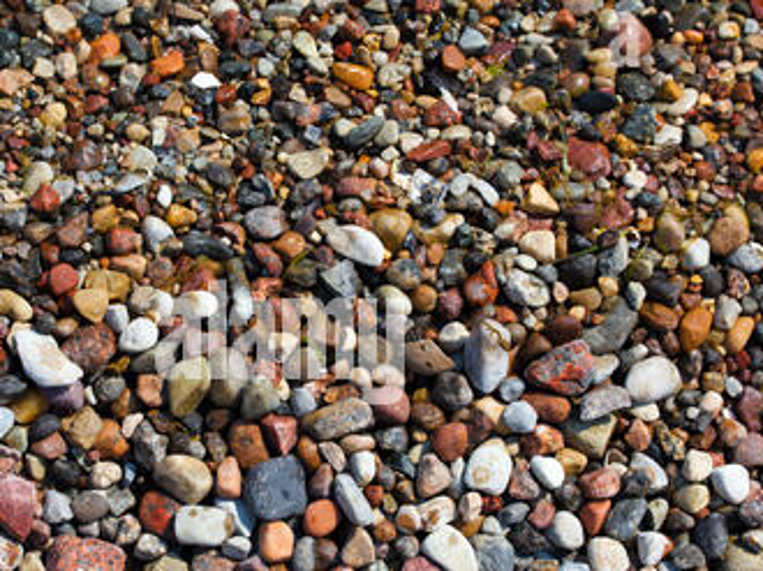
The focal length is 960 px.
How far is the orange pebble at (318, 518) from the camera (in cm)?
231.8
